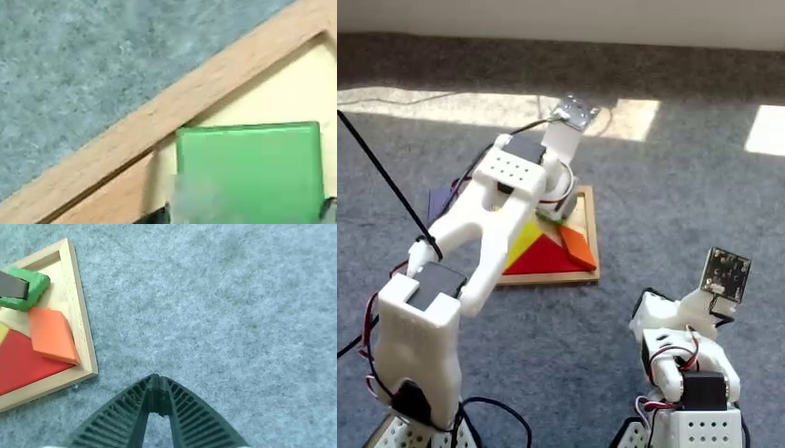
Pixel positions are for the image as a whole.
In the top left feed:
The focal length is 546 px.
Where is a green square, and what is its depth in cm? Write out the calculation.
Pixel: (250, 196)
Edge pixels: (171, 203), (323, 195)
Size in pixels = sqrt((323 - 171)^2 + (203 - 195)^2) = 152 px
Actual size ≈ 3.5 cm
Distance = focal length * actual size / size in pixels = 546 * 3.5 / 152 = 12.6 cm
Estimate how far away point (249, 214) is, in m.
0.122
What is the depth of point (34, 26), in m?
0.145
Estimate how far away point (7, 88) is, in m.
0.148
